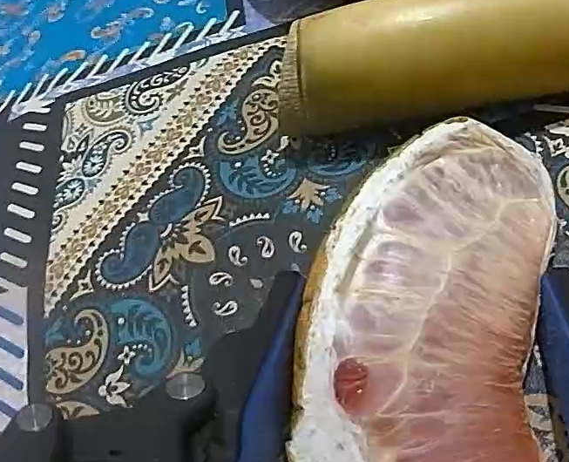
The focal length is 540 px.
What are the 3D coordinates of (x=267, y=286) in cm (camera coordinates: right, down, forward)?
(-0.5, 1.4, 13.8)

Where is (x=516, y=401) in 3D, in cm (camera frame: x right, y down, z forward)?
(4.4, 3.5, 9.6)

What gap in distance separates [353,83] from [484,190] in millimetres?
47

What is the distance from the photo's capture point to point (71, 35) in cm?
23.0

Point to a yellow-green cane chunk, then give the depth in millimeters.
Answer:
[470, 52], 130 millimeters

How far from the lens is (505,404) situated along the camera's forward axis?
0.313 feet

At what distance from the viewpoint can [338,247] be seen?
0.378 ft

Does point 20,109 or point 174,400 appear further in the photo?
point 20,109

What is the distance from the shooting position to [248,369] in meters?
0.094

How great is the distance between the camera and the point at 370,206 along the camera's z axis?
0.385ft

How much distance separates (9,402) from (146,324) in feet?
0.174

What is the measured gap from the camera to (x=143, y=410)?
81 millimetres

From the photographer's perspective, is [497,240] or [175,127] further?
[175,127]

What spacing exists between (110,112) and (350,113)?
97 millimetres

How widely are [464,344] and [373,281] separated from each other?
0.022 m

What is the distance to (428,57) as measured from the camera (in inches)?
5.20

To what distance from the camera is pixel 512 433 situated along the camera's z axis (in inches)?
3.67

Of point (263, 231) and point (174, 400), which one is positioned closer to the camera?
point (174, 400)
